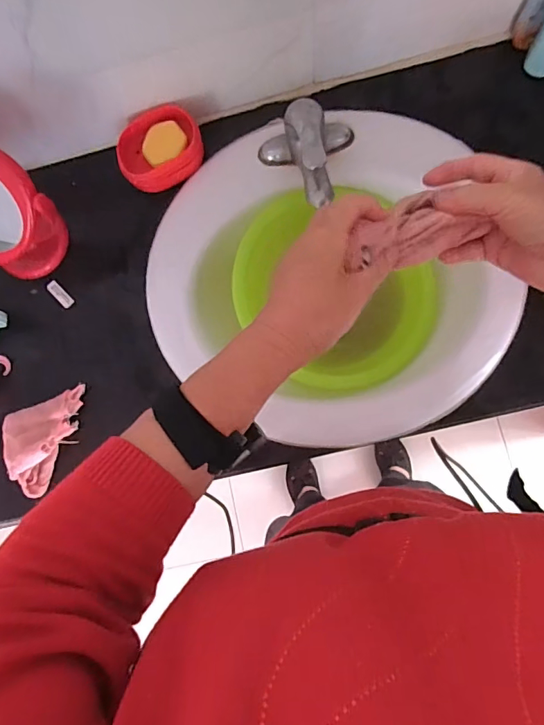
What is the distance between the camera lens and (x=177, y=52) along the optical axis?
21.32 inches

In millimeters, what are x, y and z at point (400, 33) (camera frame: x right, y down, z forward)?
(168, -430, 595)

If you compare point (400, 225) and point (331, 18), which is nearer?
point (400, 225)

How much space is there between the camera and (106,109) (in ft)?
1.941

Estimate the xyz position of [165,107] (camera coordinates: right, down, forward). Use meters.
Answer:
(-0.142, -0.340, 0.607)

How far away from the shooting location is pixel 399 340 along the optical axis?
658mm

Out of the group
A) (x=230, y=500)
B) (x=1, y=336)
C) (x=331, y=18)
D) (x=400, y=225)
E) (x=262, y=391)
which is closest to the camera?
(x=262, y=391)

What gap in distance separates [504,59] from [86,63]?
547mm

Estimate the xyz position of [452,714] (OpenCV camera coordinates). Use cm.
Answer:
(6.5, 12.8, 16.8)

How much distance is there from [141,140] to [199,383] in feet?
1.526

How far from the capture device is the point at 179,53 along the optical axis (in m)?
0.544

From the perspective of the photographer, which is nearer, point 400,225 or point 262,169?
point 400,225

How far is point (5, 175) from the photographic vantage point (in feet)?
1.693

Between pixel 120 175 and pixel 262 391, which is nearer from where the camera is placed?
pixel 262 391

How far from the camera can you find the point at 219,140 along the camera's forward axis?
0.666 meters

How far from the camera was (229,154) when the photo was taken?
635 mm

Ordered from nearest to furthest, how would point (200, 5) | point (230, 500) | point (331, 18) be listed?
1. point (200, 5)
2. point (331, 18)
3. point (230, 500)

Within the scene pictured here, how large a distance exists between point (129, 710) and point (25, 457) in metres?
0.452

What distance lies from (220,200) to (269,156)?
0.304ft

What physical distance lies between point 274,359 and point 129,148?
0.468 m

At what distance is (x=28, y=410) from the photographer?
0.609 meters

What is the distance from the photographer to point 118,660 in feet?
0.772

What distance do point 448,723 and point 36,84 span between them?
2.210 ft
